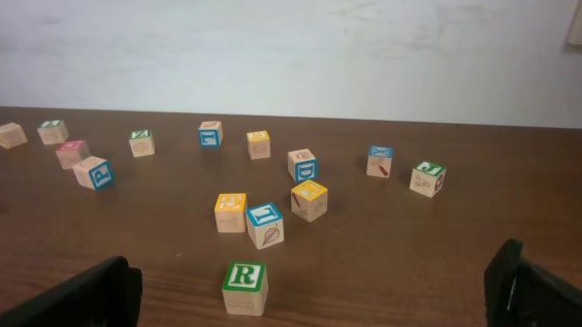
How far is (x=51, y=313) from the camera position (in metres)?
0.064

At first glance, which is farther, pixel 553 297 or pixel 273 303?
pixel 273 303

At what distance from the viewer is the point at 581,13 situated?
46.9 centimetres

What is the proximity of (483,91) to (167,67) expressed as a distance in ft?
1.843

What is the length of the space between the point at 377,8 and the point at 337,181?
28.7 centimetres

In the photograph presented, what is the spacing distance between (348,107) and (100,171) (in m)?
0.407

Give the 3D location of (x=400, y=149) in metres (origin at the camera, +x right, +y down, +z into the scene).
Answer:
(0.171, -0.023, 0.516)

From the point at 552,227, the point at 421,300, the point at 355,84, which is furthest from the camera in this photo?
the point at 355,84

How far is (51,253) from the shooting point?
345mm

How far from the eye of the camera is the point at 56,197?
0.429 m

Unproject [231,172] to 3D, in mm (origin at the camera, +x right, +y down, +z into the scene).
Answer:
(-82, 13, 469)

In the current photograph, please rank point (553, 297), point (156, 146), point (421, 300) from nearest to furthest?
point (553, 297), point (421, 300), point (156, 146)

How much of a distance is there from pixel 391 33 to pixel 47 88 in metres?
0.677

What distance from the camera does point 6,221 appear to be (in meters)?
0.391

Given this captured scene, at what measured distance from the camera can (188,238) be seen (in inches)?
14.13

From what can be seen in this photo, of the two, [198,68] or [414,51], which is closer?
[414,51]

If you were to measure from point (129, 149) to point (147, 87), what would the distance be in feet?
0.546

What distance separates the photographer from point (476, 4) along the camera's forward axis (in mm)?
494

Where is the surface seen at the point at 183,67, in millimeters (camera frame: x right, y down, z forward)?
(-199, -177, 615)

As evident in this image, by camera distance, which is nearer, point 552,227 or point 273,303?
point 273,303

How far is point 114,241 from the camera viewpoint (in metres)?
0.357

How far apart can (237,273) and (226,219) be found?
0.090 metres

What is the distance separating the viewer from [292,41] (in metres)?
0.564
